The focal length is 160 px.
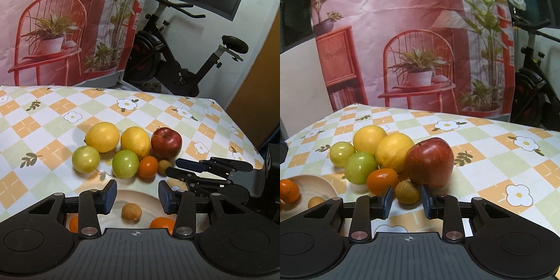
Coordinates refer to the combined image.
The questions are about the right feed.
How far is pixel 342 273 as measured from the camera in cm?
3.1

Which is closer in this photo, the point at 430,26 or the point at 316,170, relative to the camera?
the point at 316,170

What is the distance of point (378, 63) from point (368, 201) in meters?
0.828

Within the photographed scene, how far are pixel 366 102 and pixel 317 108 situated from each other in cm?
51.9

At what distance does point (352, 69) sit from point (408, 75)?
307 millimetres

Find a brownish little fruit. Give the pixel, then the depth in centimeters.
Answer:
(407, 192), 17.1 centimeters

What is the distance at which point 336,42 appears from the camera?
63.9 cm

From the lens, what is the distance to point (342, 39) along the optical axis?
25.28 inches

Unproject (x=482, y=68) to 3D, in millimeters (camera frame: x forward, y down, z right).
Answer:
(909, -465, 411)

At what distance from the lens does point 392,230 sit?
0.487 feet

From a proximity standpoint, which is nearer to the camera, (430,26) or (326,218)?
(326,218)

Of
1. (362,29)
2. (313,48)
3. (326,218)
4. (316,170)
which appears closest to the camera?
(326,218)

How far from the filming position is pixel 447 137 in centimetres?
31.2

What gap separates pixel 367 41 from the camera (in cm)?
68.8

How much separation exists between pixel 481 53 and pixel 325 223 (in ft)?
3.575

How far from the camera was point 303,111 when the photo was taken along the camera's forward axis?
1.007 m

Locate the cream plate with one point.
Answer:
(313,185)

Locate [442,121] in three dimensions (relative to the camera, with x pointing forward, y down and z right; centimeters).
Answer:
(38.3, -4.4, 5.5)

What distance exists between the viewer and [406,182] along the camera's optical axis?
7.05 inches
